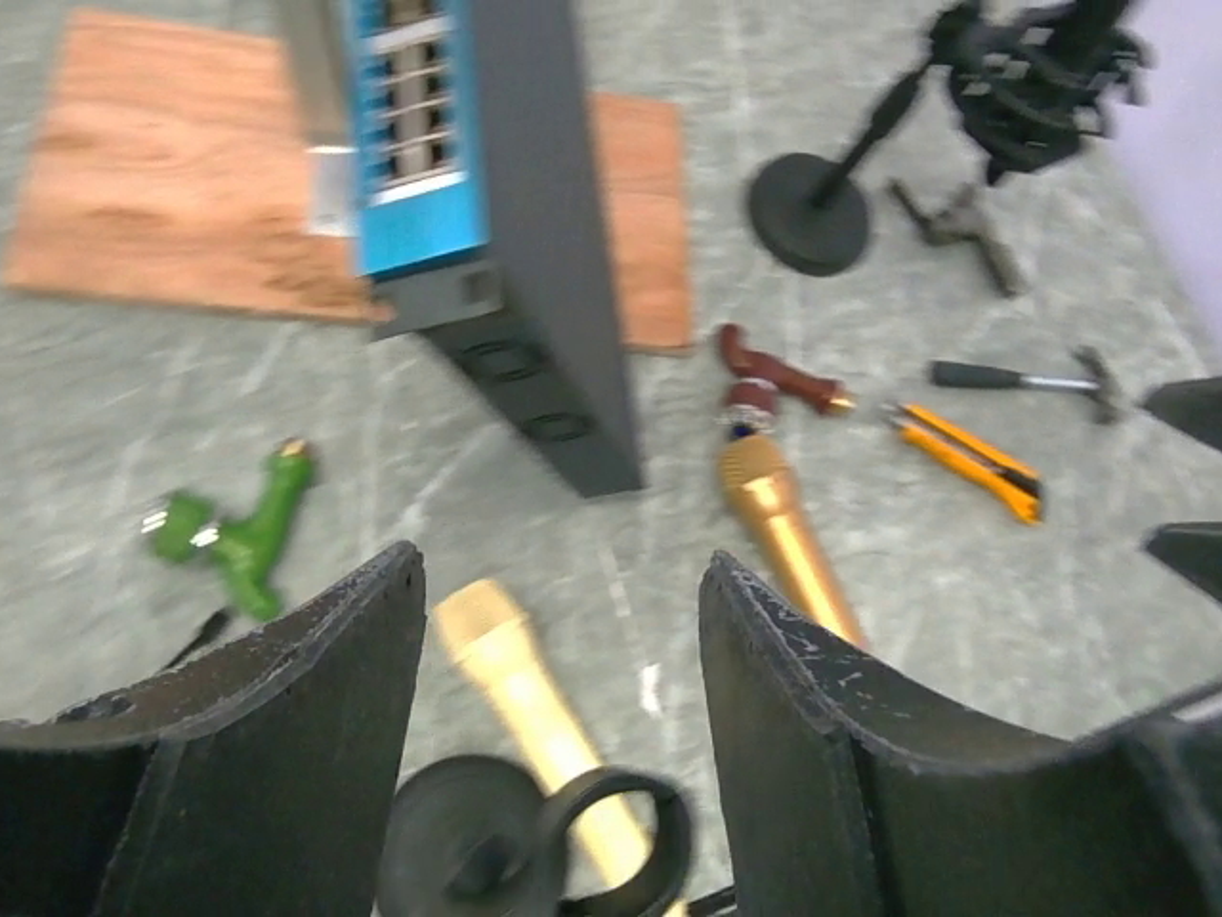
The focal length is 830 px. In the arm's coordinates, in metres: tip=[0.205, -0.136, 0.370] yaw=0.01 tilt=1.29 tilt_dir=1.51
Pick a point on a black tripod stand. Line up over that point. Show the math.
Black tripod stand: pixel (1035, 67)
Going straight down, the gripper lands at: (429, 722)
Error right in the picture ≈ 0.267 m
Error up in the picture ≈ 0.315 m
Picture right, in the arm's axes = (cos(yaw), sin(yaw)) = (cos(0.01), sin(0.01)) = (1.000, 0.010)
Picture up, in the arm's axes = (-sin(yaw), cos(yaw)) = (-0.010, 1.000)
Move = error right * picture right + error up * picture up = 0.267 * (1.000, 0.010) + 0.315 * (-0.010, 1.000) = (0.264, 0.318) m
Goal = tip + move = (0.205, -0.136) + (0.264, 0.318) = (0.469, 0.182) m
Distance to move = sqrt(0.264^2 + 0.318^2) = 0.413 m
Already lined up (within 0.02 m)? 0.413 >= 0.02, so no
